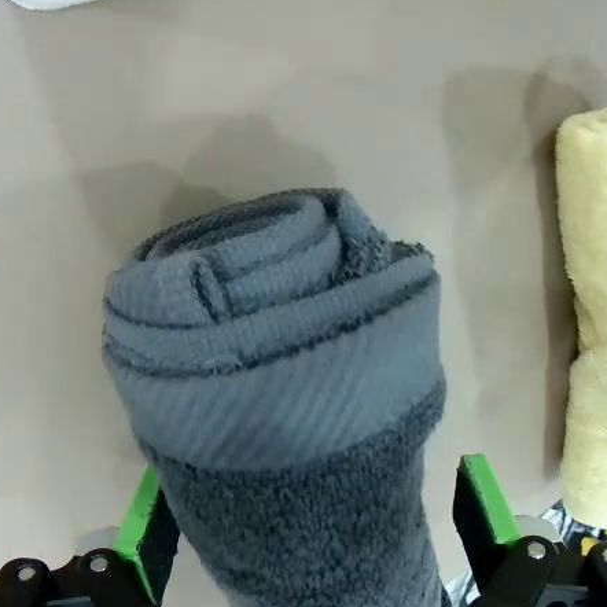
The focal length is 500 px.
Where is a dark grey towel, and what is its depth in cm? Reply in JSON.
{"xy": [284, 409], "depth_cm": 9.0}
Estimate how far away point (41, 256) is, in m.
0.126
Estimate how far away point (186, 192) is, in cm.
13.9
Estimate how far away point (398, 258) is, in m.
0.106
